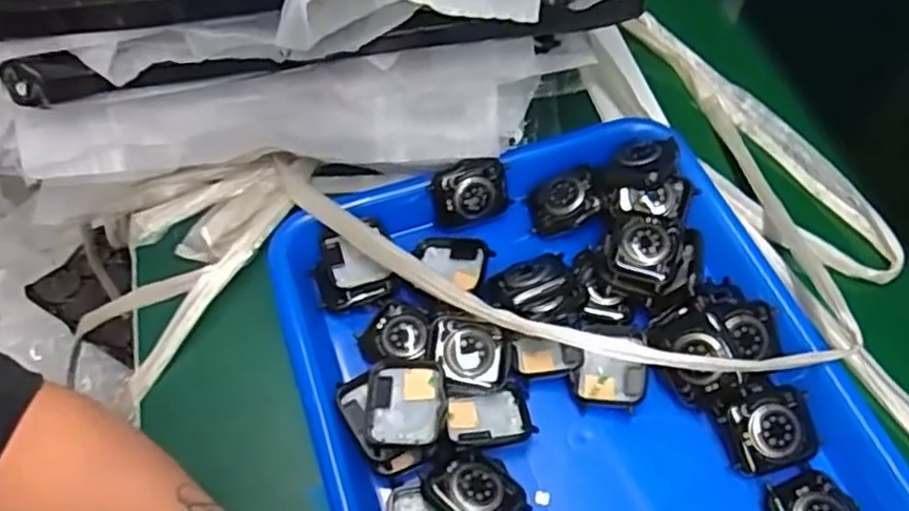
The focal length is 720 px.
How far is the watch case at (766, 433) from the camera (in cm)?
34.9
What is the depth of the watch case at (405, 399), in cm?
35.1
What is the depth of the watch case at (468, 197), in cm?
42.3
